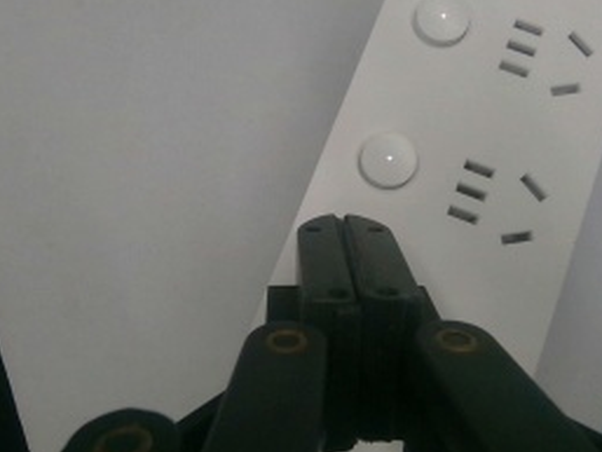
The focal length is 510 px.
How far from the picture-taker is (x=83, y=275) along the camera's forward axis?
15.7cm

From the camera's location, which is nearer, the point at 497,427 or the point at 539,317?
the point at 497,427

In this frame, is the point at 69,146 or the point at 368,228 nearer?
the point at 368,228

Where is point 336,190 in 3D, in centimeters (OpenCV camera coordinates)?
(0.9, -0.9, 13.1)

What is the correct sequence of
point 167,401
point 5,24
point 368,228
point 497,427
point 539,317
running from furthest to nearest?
1. point 5,24
2. point 167,401
3. point 539,317
4. point 368,228
5. point 497,427

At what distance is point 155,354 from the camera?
0.502 ft

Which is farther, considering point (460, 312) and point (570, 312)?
point (570, 312)

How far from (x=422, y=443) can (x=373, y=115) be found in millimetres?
87

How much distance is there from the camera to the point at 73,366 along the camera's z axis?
15.2cm

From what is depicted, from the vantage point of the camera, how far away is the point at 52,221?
15.9 cm

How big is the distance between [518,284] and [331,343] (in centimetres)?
7.2

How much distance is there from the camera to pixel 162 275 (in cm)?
15.7

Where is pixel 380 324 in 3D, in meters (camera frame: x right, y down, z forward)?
(0.011, 0.014, 0.073)

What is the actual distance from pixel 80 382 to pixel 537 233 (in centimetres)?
13.5

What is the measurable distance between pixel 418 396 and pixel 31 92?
0.159 metres

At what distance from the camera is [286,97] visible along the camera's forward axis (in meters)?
0.168

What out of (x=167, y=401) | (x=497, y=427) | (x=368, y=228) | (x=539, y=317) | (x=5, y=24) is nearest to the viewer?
(x=497, y=427)

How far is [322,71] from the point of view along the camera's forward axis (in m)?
0.170

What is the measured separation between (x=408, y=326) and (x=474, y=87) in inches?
3.34

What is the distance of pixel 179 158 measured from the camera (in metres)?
0.164

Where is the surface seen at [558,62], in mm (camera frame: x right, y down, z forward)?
(68, -43, 136)

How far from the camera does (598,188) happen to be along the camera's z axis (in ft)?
0.539

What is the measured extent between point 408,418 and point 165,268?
103 mm
